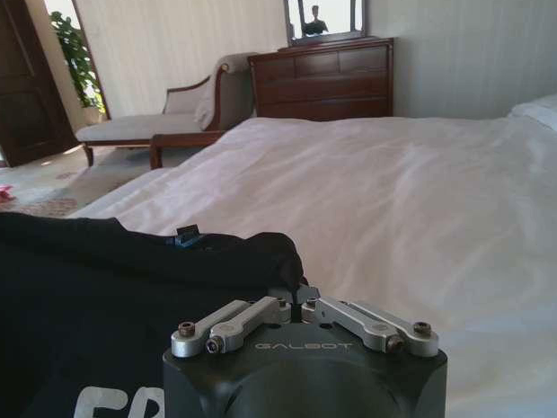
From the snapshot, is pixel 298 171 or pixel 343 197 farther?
pixel 298 171

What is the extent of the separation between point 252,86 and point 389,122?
199.1 cm

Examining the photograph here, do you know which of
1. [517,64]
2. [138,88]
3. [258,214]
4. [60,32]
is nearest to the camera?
[258,214]

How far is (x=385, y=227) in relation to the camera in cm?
59.2

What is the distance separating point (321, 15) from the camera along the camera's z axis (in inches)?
118.92

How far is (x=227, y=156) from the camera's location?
105.5cm

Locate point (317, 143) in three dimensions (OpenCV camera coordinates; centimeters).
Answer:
(11.9, -20.1, 108.4)

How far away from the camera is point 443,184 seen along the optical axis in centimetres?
70.2

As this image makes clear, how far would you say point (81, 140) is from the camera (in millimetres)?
3533

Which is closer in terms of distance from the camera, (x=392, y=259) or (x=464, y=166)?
(x=392, y=259)

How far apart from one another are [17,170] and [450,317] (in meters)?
4.810

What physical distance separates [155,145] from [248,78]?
164.4 centimetres

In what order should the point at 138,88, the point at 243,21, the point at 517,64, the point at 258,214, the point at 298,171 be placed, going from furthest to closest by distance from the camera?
the point at 138,88 → the point at 243,21 → the point at 517,64 → the point at 298,171 → the point at 258,214

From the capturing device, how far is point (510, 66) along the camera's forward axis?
2773 millimetres

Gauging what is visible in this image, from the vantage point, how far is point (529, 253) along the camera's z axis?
0.485 metres

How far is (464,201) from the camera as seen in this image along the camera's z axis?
0.629 meters

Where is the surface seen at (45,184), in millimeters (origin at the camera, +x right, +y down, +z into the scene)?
(-2224, -231, 3306)

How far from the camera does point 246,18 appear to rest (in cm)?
324.7

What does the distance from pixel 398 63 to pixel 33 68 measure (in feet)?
13.735

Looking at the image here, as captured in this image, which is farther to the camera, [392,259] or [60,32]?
[60,32]

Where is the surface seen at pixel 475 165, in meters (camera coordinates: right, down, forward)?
(0.433, -0.095, 0.774)

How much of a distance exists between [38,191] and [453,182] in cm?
353.2

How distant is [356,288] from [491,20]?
3.105 meters
